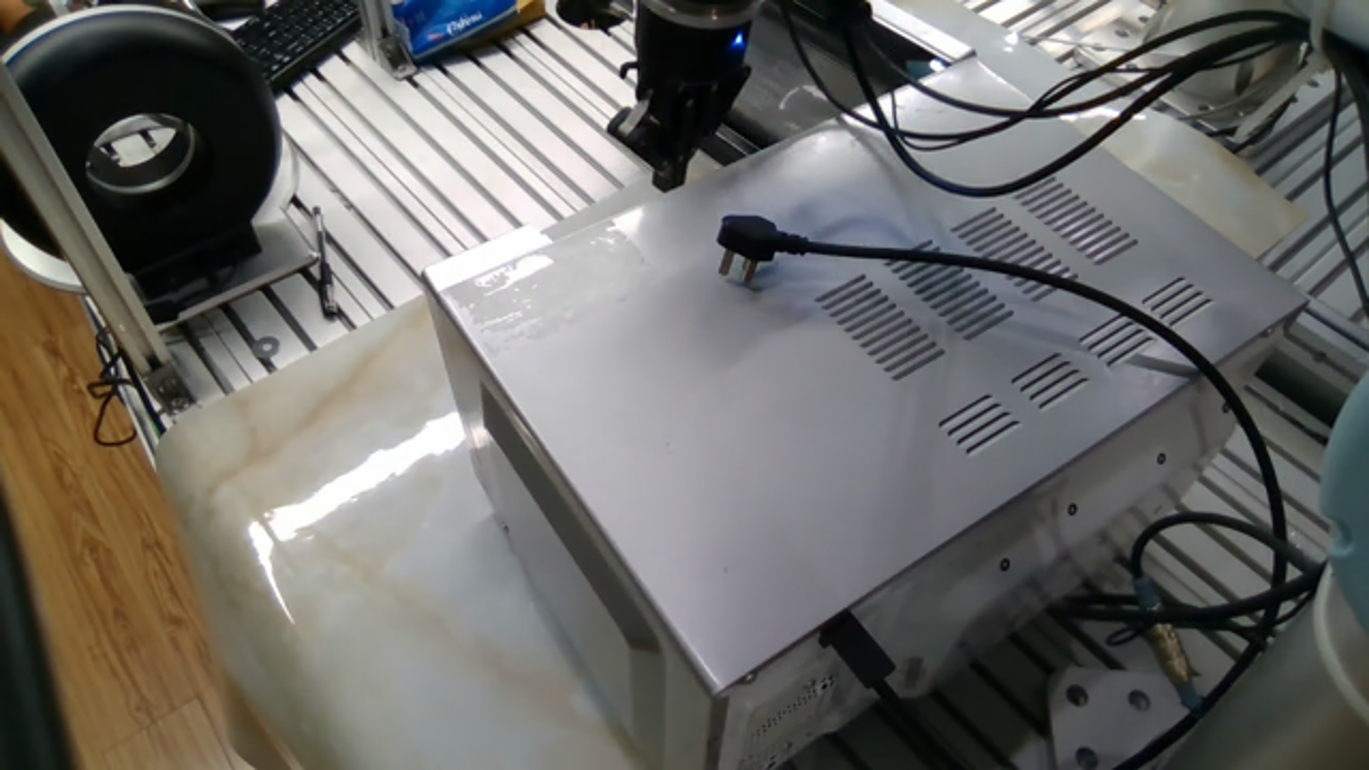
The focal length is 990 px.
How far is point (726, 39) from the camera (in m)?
0.62
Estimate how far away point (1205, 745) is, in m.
0.38
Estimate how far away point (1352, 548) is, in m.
0.26
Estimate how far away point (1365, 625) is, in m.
0.28
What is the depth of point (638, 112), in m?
0.66
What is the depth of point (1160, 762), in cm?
43.2
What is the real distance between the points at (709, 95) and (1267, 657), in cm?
48.4
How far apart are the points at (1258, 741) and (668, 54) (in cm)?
48.0
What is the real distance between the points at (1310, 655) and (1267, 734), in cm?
4.3
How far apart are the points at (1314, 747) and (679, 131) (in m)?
0.51
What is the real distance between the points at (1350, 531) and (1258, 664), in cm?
11.3
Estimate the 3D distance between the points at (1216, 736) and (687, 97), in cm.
47.6
